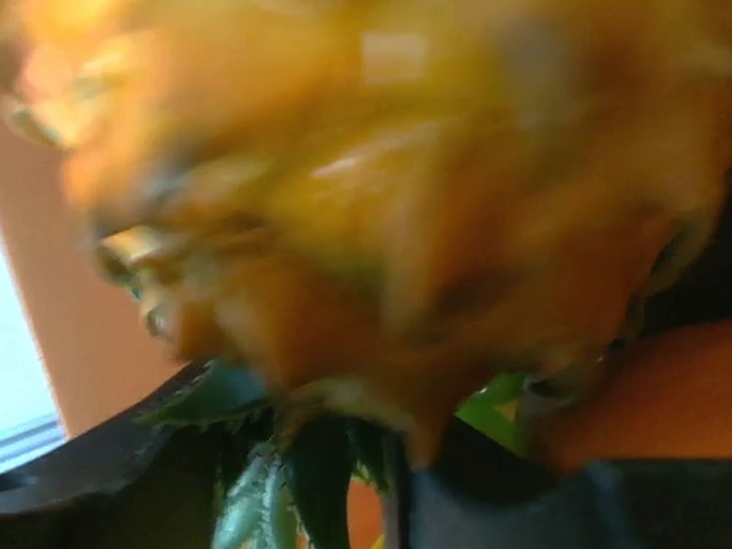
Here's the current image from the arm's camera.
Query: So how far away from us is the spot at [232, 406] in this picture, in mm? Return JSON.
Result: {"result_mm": 95}
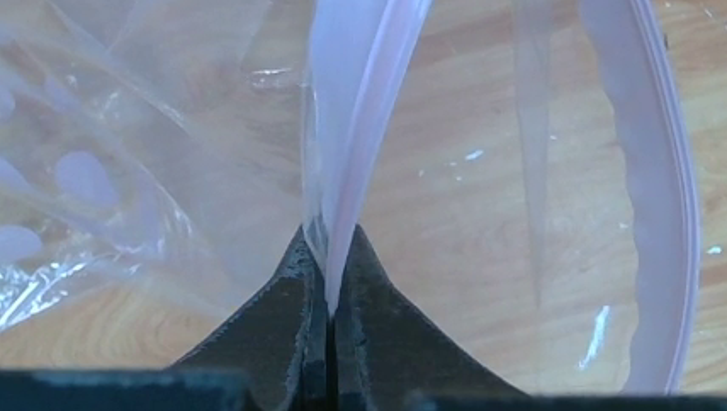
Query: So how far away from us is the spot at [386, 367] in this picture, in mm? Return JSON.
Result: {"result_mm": 81}
